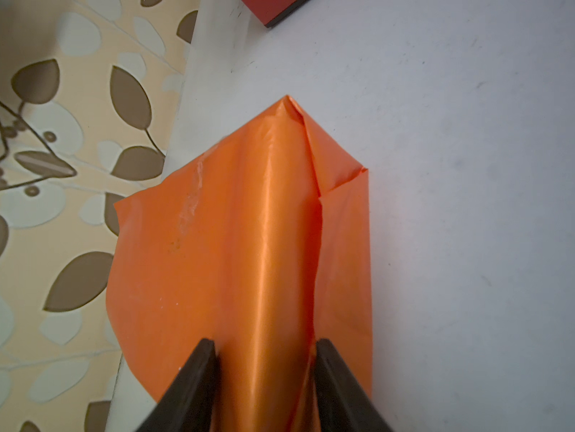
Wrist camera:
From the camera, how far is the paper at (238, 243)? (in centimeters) 9.8 cm
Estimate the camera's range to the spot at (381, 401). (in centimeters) 12.1 cm
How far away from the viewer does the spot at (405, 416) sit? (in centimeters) 11.4 cm
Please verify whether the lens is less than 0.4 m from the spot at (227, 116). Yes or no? Yes
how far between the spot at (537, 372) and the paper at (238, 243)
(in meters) 0.114 m
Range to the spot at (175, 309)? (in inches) 5.3 in
